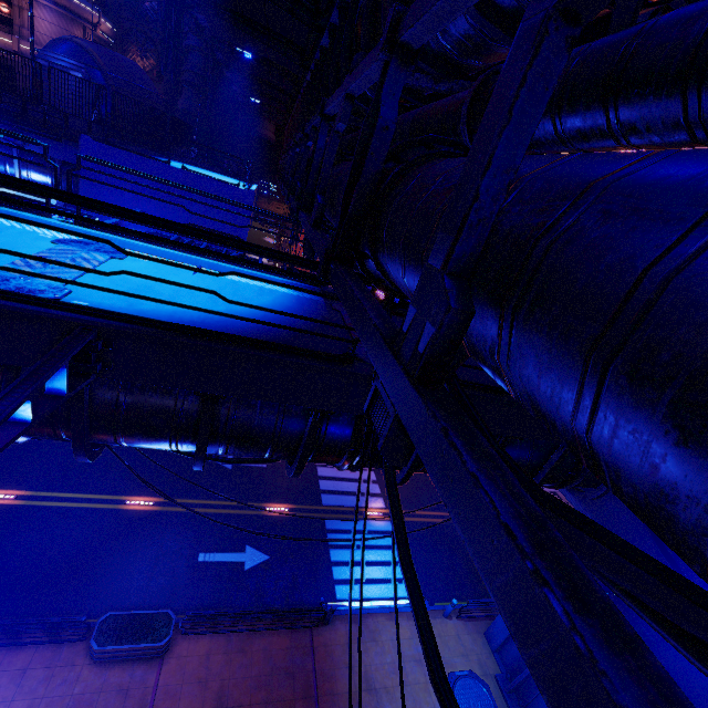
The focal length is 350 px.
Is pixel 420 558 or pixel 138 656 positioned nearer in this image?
pixel 138 656

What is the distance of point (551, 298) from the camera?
136 cm

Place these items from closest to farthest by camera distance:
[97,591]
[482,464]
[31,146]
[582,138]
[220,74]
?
[482,464] → [582,138] → [97,591] → [31,146] → [220,74]

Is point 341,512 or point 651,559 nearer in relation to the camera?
point 651,559

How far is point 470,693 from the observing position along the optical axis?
43.3ft

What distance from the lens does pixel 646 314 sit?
40.4 inches

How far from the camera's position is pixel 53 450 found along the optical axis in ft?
55.7

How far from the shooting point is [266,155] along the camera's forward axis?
41.6 metres

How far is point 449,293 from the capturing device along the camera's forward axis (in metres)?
1.57

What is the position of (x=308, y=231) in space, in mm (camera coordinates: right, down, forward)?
(-800, -2131, 6172)

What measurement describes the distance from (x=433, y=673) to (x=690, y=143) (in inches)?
150

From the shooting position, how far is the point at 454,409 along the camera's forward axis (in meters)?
1.57

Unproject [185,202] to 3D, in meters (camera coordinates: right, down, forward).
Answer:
(-8.06, -7.22, 16.92)

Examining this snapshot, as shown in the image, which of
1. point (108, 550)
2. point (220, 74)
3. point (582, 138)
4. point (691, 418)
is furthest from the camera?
point (220, 74)

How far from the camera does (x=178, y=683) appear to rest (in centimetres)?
1104

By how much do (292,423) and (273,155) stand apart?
44.6 metres

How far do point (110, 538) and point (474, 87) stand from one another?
18465mm

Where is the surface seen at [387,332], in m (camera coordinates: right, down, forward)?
(0.21, -0.14, 2.24)

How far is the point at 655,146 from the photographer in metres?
2.22

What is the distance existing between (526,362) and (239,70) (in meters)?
25.8

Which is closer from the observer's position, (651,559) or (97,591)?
(651,559)

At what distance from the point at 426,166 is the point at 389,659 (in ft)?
55.1

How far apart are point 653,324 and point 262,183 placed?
47.9m
